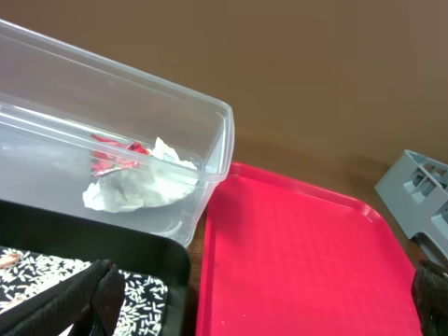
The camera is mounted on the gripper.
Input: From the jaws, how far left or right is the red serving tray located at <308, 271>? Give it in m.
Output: Right: 0.047 meters
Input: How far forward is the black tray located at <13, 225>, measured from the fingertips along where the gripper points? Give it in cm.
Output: About 12.0 centimeters
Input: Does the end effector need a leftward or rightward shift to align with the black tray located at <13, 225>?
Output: Left
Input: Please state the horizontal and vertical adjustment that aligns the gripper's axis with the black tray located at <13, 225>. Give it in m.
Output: Left: 0.199 meters; down: 0.071 meters
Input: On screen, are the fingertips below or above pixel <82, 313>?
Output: Above
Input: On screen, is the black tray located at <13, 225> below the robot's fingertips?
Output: No
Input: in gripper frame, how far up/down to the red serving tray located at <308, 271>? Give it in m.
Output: Down: 0.190 meters
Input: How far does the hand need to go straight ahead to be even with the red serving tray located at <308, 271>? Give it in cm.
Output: About 19.4 centimeters
